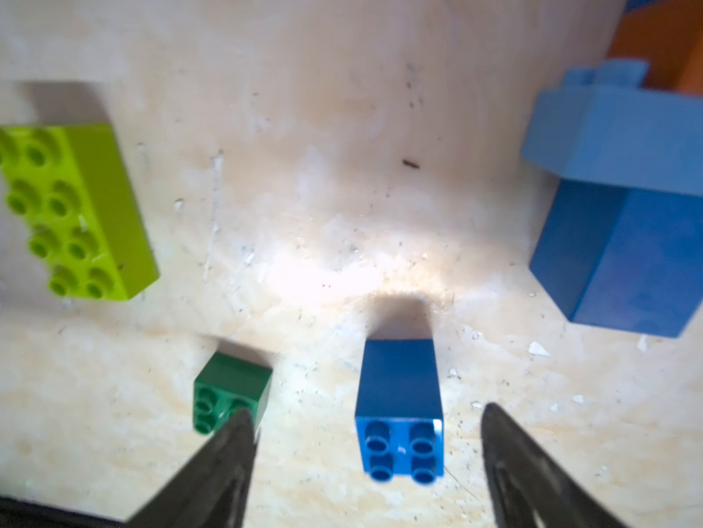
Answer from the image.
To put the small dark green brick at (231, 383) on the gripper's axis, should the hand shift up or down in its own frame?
Down

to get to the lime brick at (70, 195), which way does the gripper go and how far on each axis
0.104 metres to the left, 0.059 metres up and 0.037 metres forward

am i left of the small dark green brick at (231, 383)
No

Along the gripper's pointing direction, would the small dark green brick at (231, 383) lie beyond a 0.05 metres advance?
No

